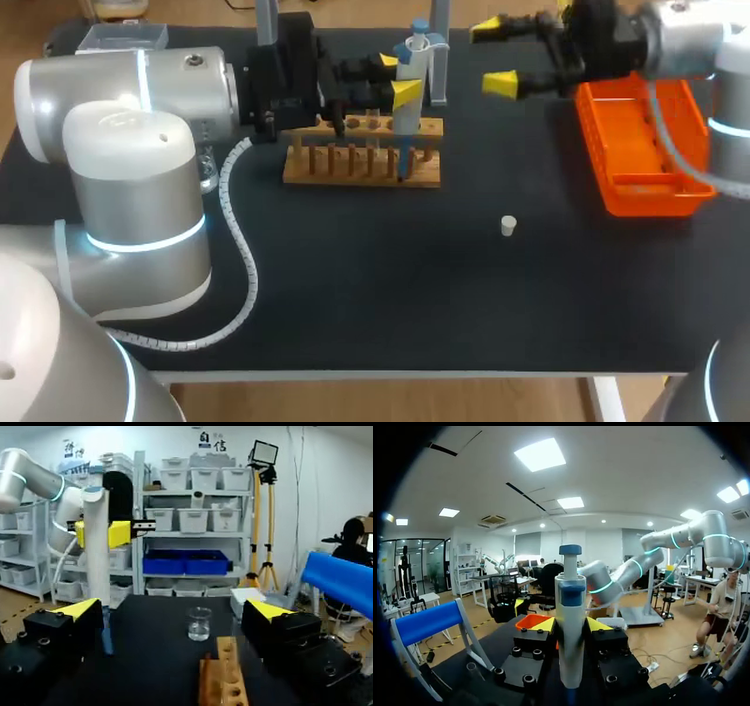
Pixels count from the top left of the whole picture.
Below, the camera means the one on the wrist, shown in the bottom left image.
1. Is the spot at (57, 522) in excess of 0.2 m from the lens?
Yes
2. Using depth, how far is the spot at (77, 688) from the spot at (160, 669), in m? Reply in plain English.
The distance from the spot at (77, 688) to the spot at (160, 669) is 0.192 m.
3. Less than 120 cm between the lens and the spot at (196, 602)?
Yes
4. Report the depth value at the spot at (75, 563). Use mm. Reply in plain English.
Along the camera's viewing axis, the spot at (75, 563) is 2095 mm out.
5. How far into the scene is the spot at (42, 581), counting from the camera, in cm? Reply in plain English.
The camera sees the spot at (42, 581) at a depth of 220.5 cm.
